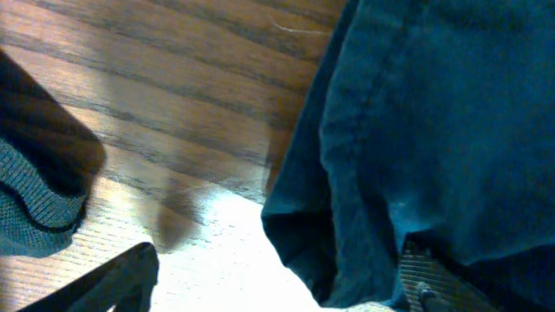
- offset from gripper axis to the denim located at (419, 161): 3.9 centimetres to the right, 3.8 centimetres up
